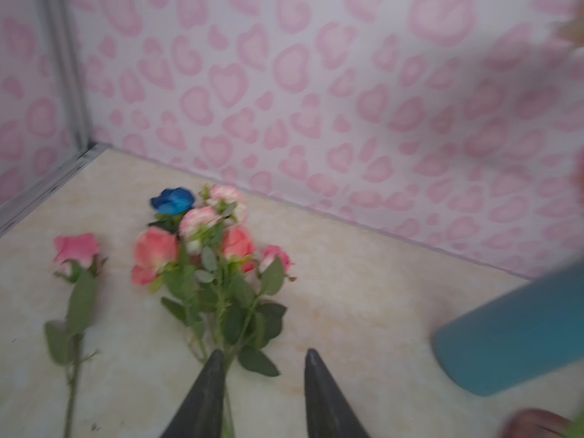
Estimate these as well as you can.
Prompt: Sweeping the stem near (78, 338) closer to the deep blue bloom near (174, 200): fingers go on which side of the stem near (78, 338), right or left, in the camera view?
Response: left

Prompt: Would a leftward swipe starting at the pink rose near (157, 245), as seen by the camera, head toward the blue vase near (485, 359)?
Response: no

Prompt: Switching this landscape shot to portrait by rotating it 90 degrees to the left, is the pink rose near (157, 245) above or below the blue vase near (485, 359)?
Response: below

Prompt: Measuring in pixels up from the bottom edge of the photo, is the pink rose near (157, 245) at a lesser height than the stem near (78, 338)?
Response: no

Prompt: If the deep blue bloom near (174, 200) were shoved to the left across the picture, would it head toward the middle or the edge?
Response: the edge

